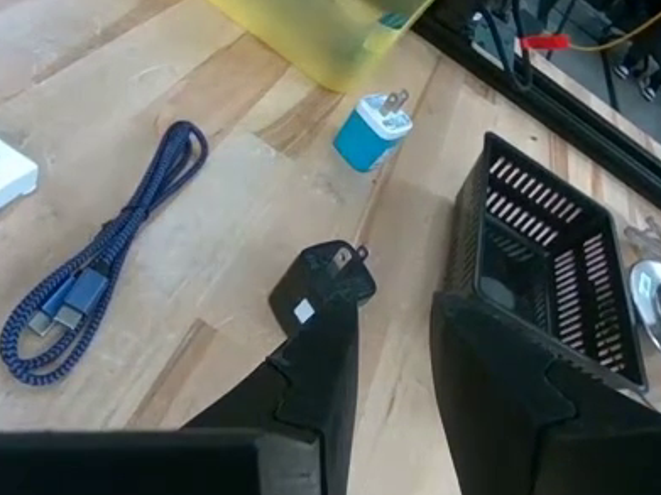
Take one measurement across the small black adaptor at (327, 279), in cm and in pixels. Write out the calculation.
Physical span ≈ 4.8 cm
Endpoints: (271, 304), (364, 263)
Span in pixels = √((364 − 271)² + (304 − 263)²) = 102 px
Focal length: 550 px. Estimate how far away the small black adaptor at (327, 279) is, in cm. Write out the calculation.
Distance = focal length × physical span / span in pixels = 550 × 4.8 / 102 = 25.9 cm
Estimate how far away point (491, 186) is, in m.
0.39
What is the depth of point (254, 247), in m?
0.28
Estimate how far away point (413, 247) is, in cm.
34.5
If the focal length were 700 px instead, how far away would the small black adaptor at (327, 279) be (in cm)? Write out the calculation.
Distance = focal length × physical span / span in pixels = 700 × 4.8 / 102 = 32.9 cm
